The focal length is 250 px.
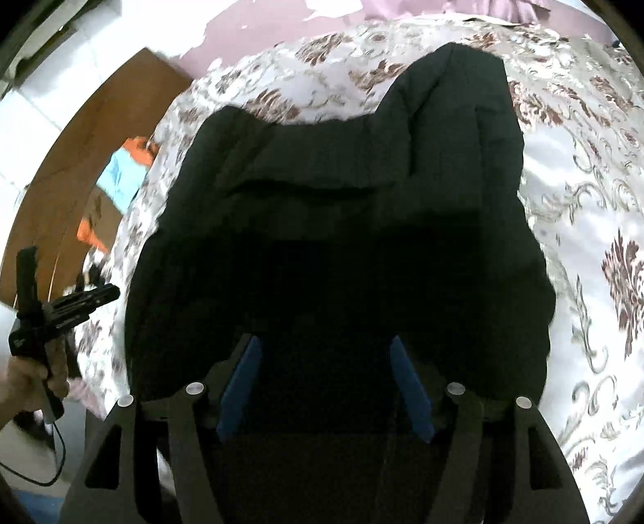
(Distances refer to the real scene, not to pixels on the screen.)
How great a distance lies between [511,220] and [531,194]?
7.7 cm

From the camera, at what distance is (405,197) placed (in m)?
0.179

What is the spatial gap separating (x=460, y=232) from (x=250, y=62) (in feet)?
3.301

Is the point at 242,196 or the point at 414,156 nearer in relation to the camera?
the point at 414,156

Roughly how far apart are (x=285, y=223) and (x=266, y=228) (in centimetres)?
2.3

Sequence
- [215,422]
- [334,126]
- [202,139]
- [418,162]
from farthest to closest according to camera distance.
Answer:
[202,139] → [334,126] → [418,162] → [215,422]

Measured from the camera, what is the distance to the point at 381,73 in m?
0.442

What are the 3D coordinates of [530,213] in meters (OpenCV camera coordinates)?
(0.188, -0.046, 0.167)

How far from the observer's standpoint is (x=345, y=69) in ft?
1.530

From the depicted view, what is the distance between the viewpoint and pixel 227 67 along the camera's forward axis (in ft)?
2.644

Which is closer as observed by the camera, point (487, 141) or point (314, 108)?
point (487, 141)

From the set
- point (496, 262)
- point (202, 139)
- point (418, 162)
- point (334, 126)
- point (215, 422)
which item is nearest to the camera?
point (215, 422)

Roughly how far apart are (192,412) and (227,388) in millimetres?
16

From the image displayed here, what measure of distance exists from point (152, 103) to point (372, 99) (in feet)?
4.053

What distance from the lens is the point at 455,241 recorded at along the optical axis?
158mm

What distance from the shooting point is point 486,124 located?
0.156 meters

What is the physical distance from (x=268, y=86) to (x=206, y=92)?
2.176 feet

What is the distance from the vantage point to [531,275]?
132mm

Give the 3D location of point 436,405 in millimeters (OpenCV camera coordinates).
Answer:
(36, 45, 64)

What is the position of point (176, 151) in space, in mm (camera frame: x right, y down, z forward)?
(-551, -428, 776)

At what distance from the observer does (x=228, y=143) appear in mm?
332

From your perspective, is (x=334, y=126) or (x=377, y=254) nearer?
(x=377, y=254)

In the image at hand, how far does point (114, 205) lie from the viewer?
740 mm
